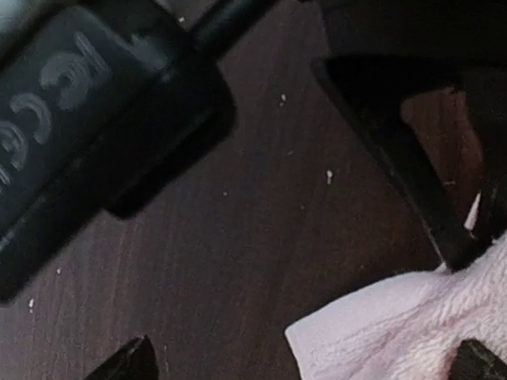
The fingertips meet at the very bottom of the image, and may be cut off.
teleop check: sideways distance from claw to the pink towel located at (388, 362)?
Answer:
23 mm to the right
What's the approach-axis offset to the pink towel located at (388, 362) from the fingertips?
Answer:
8 mm
